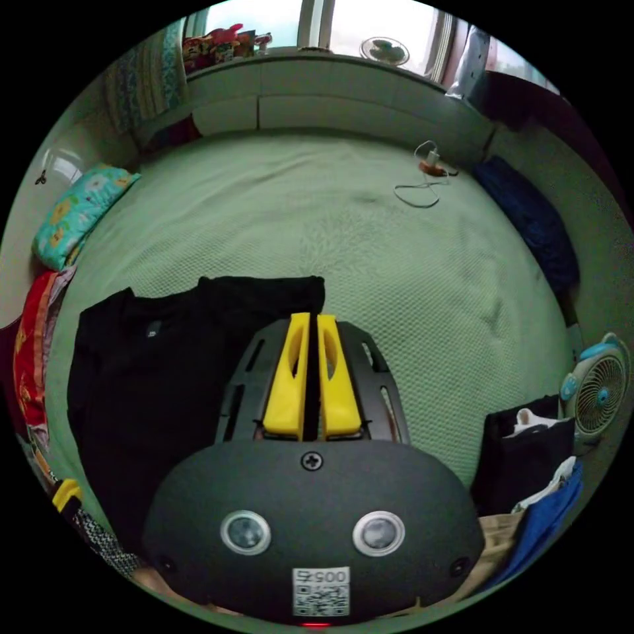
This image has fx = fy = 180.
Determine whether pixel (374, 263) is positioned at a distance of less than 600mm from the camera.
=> yep
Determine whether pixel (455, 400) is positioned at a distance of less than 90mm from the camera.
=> nope
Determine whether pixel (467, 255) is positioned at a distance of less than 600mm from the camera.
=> yep
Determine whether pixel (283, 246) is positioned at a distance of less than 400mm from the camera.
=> yep
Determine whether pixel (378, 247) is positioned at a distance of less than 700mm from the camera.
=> yep
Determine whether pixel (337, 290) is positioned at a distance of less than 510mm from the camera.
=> yep
